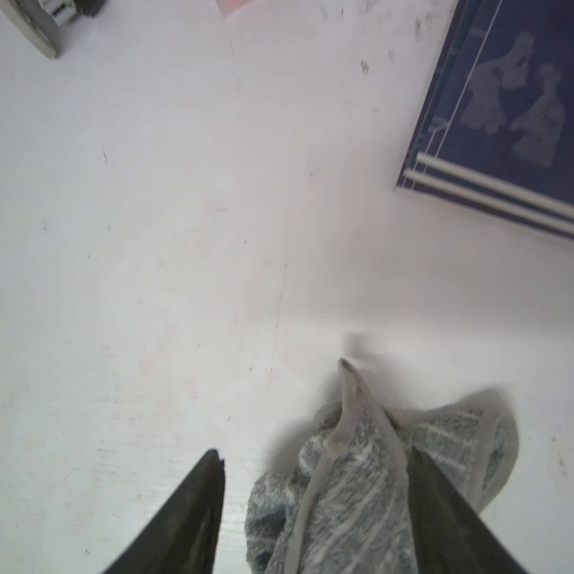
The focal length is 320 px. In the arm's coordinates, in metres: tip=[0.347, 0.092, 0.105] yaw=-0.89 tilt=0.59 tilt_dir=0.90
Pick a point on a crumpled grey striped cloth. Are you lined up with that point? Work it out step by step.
Crumpled grey striped cloth: pixel (358, 476)
Going straight down, the gripper lands at: (330, 398)
Error right in the image ≈ 0.015 m
Error up in the image ≈ -0.018 m
Image right, in the arm's axes = (cos(yaw), sin(yaw)) = (cos(-0.89), sin(-0.89)) = (0.629, -0.777)
Image up, in the arm's axes = (-sin(yaw), cos(yaw)) = (0.777, 0.629)
Move = error right · image right + error up · image up = 0.015 · (0.629, -0.777) + (-0.018) · (0.777, 0.629) = (-0.005, -0.023) m
New position = tip + move = (0.347, 0.092) + (-0.005, -0.023) = (0.342, 0.069) m
Length of the move = √((-0.005)² + (-0.023)²) = 0.024 m
Lined up (within 0.02 m)? 0.024 ≥ 0.02, so no
